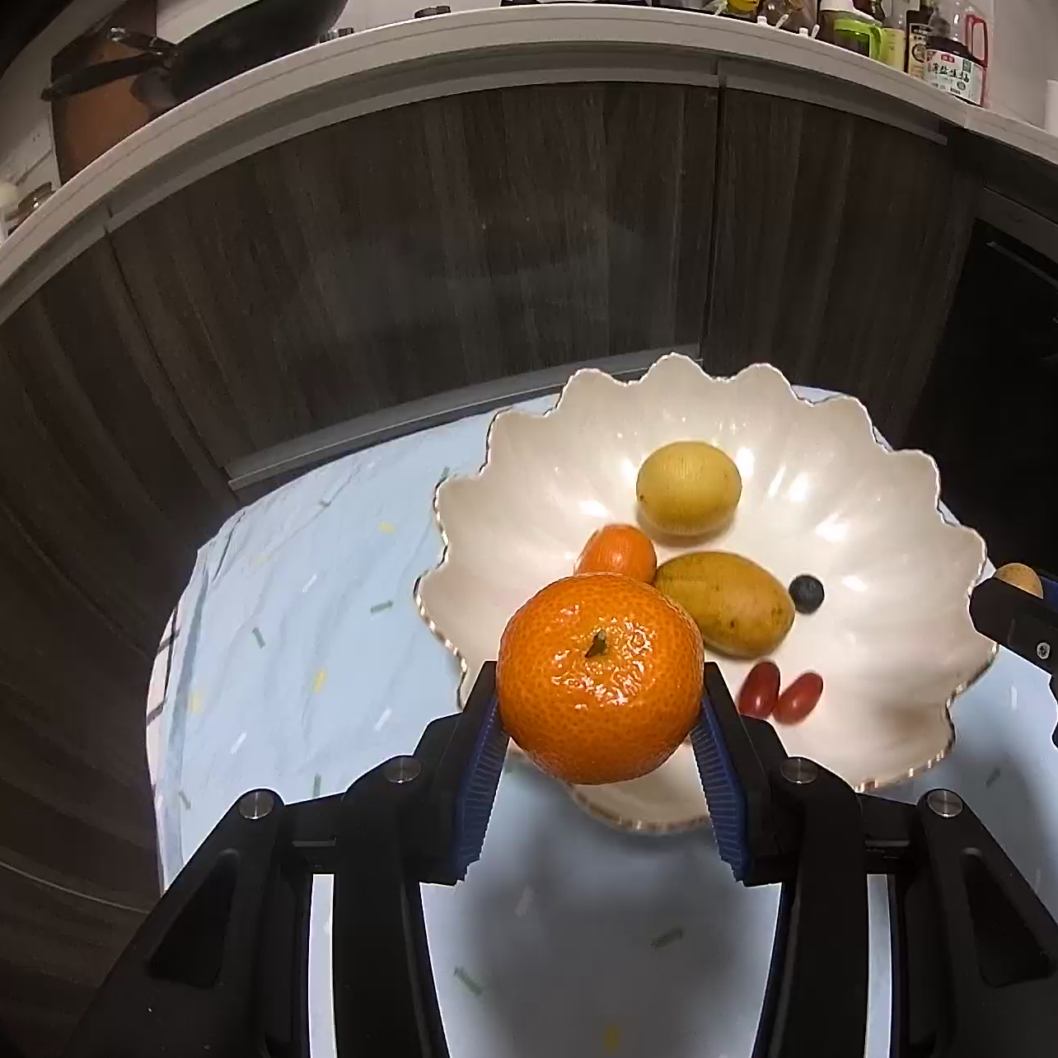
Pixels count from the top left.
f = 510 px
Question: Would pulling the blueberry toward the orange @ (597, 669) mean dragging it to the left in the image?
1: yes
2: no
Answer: 1

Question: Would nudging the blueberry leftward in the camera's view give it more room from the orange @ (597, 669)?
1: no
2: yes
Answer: 1

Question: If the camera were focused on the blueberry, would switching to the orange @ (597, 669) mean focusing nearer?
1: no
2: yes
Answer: 2

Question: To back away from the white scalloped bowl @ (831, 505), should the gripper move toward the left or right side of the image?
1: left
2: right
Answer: 1

